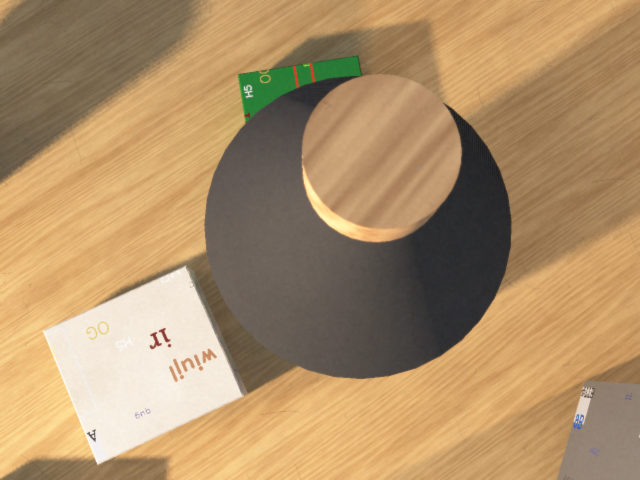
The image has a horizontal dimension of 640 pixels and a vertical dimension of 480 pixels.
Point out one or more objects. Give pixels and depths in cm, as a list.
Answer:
- box [144, 363]: 42.1 cm

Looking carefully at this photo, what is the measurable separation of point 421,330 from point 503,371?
263mm

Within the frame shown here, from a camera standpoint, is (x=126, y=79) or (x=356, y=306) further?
(x=126, y=79)

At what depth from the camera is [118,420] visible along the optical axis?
41.7 cm

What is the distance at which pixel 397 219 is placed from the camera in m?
0.15

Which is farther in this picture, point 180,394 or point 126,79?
point 126,79

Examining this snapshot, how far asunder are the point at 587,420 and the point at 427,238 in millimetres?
293

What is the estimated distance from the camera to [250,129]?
0.22 meters

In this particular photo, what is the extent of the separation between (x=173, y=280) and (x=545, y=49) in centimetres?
26.1

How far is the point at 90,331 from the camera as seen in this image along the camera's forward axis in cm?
42.4

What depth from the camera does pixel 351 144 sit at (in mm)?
148

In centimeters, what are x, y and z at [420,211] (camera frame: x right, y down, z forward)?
(1.9, -0.5, 14.6)

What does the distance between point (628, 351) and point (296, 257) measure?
1.081 ft

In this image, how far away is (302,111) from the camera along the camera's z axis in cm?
20.0

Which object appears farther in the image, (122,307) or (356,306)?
(122,307)

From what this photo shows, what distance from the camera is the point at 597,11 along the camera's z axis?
48.3 cm

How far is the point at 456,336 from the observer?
0.712 ft

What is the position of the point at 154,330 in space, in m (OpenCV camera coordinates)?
(-0.089, 0.049, 0.424)
